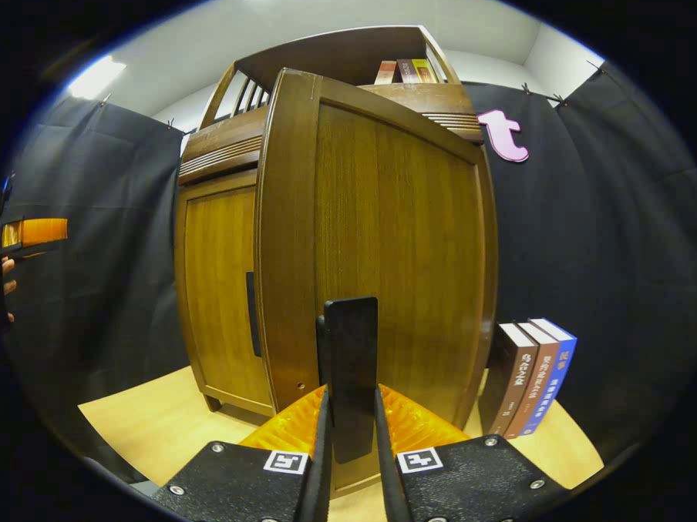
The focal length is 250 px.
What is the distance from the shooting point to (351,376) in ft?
0.42

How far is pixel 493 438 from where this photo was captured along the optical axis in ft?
0.19

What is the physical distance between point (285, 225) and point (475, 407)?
0.71m

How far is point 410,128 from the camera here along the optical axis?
0.22 meters

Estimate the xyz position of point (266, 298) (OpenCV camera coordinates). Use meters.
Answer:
(-0.053, 0.027, 0.150)

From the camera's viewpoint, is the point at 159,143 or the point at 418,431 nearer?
the point at 418,431

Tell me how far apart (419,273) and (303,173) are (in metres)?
0.15

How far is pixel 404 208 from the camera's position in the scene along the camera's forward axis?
220mm

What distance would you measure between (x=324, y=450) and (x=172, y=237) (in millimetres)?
1241

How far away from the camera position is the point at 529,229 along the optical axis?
2.428 ft

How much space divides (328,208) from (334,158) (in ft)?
0.16

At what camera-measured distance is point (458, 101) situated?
0.29m

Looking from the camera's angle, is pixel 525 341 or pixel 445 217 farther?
pixel 525 341

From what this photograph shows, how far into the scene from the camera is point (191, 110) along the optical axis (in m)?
1.15

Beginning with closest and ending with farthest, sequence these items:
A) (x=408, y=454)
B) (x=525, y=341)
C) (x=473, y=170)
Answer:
(x=408, y=454) < (x=473, y=170) < (x=525, y=341)

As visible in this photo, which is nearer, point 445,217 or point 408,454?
point 408,454

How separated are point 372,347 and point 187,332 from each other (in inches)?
19.22

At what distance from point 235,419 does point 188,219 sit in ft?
1.85

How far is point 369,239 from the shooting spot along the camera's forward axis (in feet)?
0.64

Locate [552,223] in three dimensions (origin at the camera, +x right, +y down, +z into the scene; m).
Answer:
(0.788, -0.178, 0.704)

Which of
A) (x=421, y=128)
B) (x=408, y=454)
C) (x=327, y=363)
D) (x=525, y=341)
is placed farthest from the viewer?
(x=525, y=341)

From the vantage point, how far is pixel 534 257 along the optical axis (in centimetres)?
73.2

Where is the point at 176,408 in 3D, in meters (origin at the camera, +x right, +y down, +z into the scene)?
(-0.478, 0.455, 0.436)
